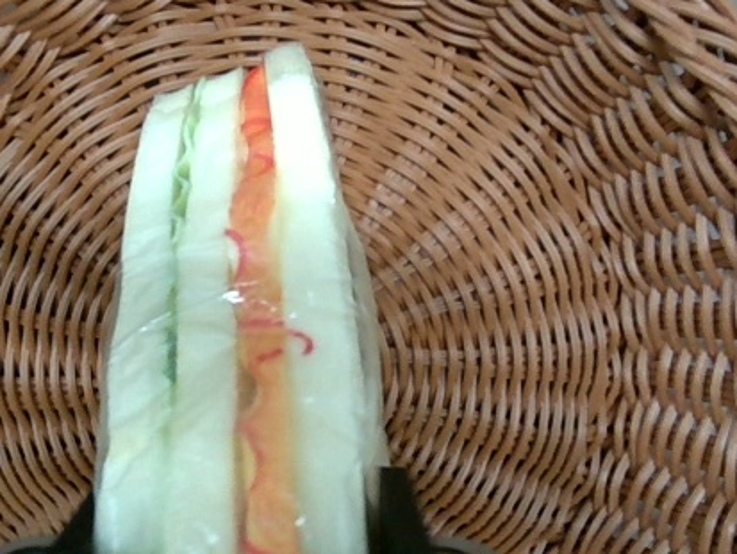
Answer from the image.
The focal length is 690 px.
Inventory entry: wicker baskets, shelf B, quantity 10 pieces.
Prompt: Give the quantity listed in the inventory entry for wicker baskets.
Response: 10 pieces

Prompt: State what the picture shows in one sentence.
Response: The picture shows a layered white-bread sandwich in clear plastic wrap over a brown wicker basket.

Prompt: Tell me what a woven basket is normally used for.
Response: It is normally used for holding or carrying things.

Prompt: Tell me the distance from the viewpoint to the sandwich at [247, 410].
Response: 0.12 m

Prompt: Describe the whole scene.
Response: A wrapped sandwich made of white bread, with a green layer and an orange-red layer of filling, is seen from above against brown woven wicker. The wicker strands spread out in a radiating pattern and curve up at the side like a basket. Dark gripper parts are visible at the bottom edge of the view.

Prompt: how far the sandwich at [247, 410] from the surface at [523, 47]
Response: 0.13 m

